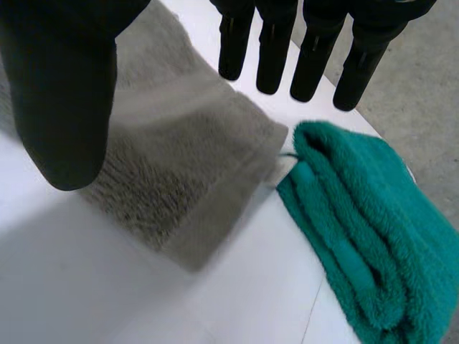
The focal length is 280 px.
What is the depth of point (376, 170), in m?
0.240
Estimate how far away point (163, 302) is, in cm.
13.7
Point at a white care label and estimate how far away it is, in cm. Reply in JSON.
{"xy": [285, 163], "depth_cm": 23.8}
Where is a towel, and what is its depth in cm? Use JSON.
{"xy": [386, 247], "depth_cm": 19.2}
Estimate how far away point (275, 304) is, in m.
0.175
